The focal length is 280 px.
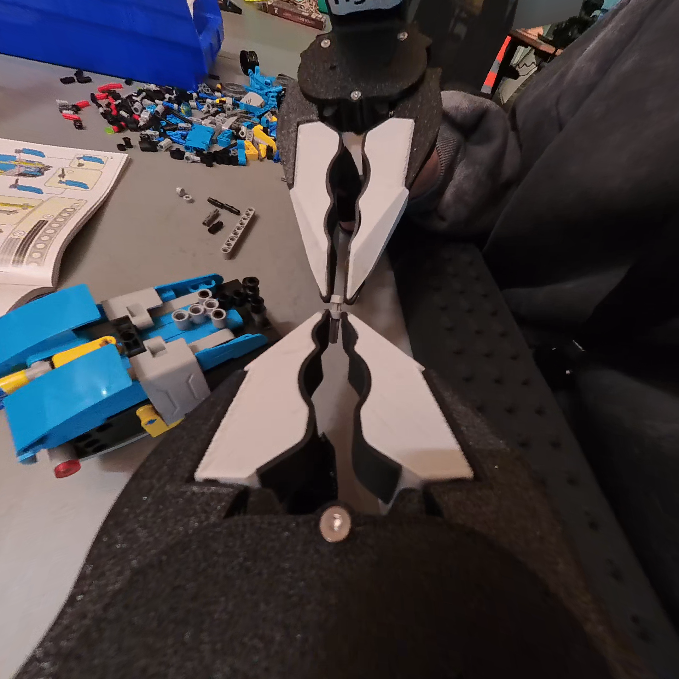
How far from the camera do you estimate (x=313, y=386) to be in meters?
0.10

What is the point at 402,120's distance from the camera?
0.15 meters

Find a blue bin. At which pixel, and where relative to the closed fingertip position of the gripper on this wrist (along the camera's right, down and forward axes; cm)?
(110, 36), offset (-28.7, -36.5, 20.4)

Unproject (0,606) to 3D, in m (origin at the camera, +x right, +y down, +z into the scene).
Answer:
(-0.133, 0.105, 0.112)

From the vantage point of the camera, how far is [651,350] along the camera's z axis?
15.2 centimetres

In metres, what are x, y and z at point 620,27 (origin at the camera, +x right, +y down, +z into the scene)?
(0.185, -0.206, 0.188)

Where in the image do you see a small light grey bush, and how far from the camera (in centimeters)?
(336, 302), 15.0 centimeters

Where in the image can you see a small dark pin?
[333,330]

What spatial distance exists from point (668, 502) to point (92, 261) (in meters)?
0.38

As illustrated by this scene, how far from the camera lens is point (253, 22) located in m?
0.74

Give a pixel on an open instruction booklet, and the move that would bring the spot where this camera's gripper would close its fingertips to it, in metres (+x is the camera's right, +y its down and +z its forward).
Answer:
(44, 205), offset (-0.231, -0.090, 0.070)

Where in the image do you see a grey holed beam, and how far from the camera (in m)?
(238, 233), 0.253 m

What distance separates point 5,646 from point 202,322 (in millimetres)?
142

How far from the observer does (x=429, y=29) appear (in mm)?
1059

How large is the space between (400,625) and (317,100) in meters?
0.21

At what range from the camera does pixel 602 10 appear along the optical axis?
2.73m

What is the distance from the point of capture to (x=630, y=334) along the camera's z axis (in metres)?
0.16

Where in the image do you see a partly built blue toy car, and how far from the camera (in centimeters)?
(92,367), 11.5 centimeters

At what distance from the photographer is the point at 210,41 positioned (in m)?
0.41

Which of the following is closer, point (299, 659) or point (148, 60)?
point (299, 659)

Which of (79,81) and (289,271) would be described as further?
(79,81)

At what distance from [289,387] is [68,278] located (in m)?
0.22

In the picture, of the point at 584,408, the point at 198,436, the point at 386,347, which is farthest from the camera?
the point at 584,408
